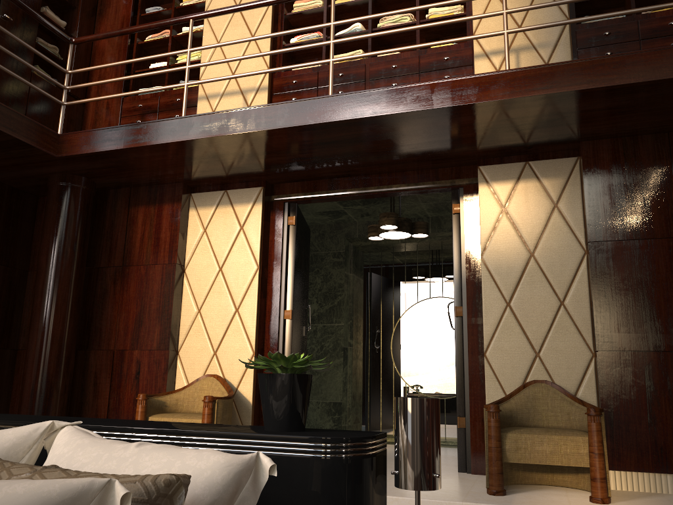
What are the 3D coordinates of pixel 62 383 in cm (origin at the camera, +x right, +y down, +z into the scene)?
(-185, 88, 393)

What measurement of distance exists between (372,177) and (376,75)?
74cm

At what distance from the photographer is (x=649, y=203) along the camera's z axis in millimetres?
3236

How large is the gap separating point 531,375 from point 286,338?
1624 mm

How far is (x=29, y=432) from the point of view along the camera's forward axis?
1415 millimetres

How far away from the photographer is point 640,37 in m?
3.60

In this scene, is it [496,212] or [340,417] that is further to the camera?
[340,417]

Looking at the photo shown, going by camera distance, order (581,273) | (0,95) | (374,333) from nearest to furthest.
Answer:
(581,273)
(0,95)
(374,333)

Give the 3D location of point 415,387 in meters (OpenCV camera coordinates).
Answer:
(0.73, 1.25, 5.41)

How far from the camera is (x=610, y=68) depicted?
2.82 meters

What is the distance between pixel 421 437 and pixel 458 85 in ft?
7.54

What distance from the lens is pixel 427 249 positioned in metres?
5.65

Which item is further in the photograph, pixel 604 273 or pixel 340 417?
pixel 340 417

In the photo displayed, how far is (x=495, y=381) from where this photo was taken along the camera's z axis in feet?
11.1

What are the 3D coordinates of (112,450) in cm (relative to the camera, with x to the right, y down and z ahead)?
(-49, 43, 126)

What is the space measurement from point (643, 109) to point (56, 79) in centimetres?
443

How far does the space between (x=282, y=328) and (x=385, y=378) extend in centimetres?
182

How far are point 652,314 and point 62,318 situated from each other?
3.67m

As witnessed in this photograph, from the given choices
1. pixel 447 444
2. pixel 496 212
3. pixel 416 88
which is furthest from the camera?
pixel 447 444

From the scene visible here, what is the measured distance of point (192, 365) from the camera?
13.2 feet

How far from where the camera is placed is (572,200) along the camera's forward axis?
3.46 metres

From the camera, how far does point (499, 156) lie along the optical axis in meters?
3.68

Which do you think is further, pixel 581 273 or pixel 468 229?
pixel 468 229
